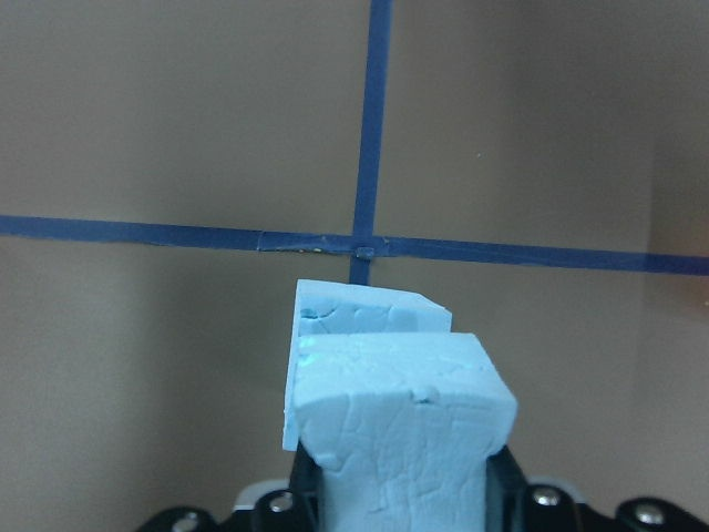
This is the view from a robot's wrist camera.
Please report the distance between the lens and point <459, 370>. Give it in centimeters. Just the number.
13.9
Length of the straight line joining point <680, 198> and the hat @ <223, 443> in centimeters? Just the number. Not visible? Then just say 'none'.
none
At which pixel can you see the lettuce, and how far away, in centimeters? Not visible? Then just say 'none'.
none
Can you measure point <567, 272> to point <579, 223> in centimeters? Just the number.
2.6
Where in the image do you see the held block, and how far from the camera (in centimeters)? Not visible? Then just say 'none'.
<401, 427>, 12.8 centimetres
